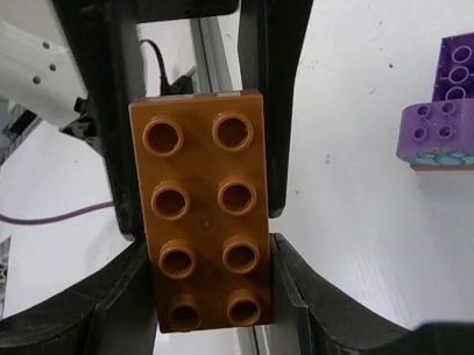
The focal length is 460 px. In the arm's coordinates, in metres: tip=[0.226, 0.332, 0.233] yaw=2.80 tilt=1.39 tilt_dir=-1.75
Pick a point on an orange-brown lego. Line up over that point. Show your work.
Orange-brown lego: at (200, 157)
Where the gripper would land: (214, 241)
Error right in the image ≈ 0.028 m, ignoring height (the point only appears left of the landing spot because of the viewpoint)
Error up in the image ≈ 0.007 m
Image right, in the arm's axes = (cos(yaw), sin(yaw)) = (cos(2.80), sin(2.80)) = (-0.942, 0.335)
Image up, in the arm's axes = (-sin(yaw), cos(yaw)) = (-0.335, -0.942)
Move = error right * image right + error up * image up = 0.028 * (-0.942, 0.335) + 0.007 * (-0.335, -0.942) = (-0.029, 0.003) m
Target = tip + move = (0.226, 0.332) + (-0.029, 0.003) = (0.197, 0.335) m
Distance to move = sqrt((-0.029)^2 + 0.003^2) = 0.029 m
Already lined up (within 0.02 m)? 0.029 >= 0.02, so no
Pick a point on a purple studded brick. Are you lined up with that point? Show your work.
Purple studded brick: at (467, 55)
Where the gripper would land: (214, 241)
Error right in the image ≈ 0.058 m
Error up in the image ≈ 0.179 m
Image right, in the arm's axes = (cos(yaw), sin(yaw)) = (cos(2.80), sin(2.80)) = (-0.942, 0.335)
Image up, in the arm's axes = (-sin(yaw), cos(yaw)) = (-0.335, -0.942)
Move = error right * image right + error up * image up = 0.058 * (-0.942, 0.335) + 0.179 * (-0.335, -0.942) = (-0.115, -0.149) m
Target = tip + move = (0.226, 0.332) + (-0.115, -0.149) = (0.111, 0.183) m
Distance to move = sqrt((-0.115)^2 + (-0.149)^2) = 0.188 m
Lined up (within 0.02 m)? 0.188 >= 0.02, so no
